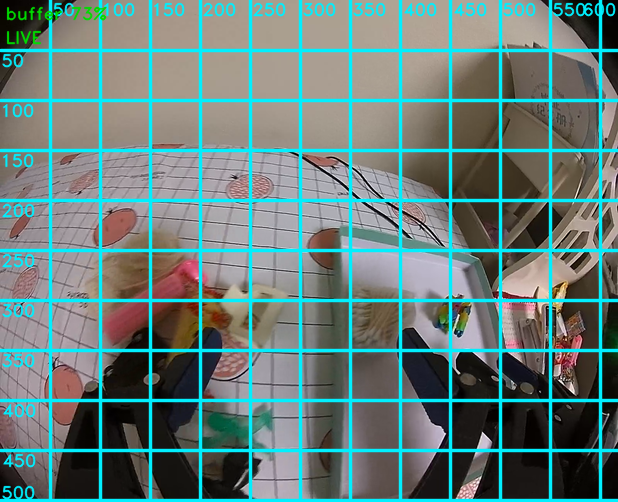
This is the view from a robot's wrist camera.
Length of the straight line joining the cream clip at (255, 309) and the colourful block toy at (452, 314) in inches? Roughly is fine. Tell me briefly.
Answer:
I get 8 inches.
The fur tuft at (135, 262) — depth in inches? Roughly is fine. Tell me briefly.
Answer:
7 inches from the camera.
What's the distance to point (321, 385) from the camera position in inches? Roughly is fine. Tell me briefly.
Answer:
It's 7 inches away.
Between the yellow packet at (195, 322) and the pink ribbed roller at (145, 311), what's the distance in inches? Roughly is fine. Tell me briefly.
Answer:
I'd say 2 inches.
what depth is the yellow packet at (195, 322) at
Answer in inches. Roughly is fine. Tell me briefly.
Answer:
Depth: 6 inches.
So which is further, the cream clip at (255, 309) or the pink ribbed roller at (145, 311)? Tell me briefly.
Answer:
The cream clip is farther.
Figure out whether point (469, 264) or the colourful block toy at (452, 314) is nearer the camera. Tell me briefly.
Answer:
The colourful block toy at (452, 314) is in front.
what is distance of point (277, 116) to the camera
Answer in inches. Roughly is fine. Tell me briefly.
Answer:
Estimated at 15 inches.
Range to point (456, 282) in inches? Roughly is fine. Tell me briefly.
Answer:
Approximately 12 inches.
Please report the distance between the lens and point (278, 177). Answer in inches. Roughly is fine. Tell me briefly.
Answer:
13 inches, roughly.
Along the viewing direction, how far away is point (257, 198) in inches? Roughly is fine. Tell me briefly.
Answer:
Looks like 12 inches.
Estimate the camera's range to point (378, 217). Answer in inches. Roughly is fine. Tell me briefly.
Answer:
About 13 inches.
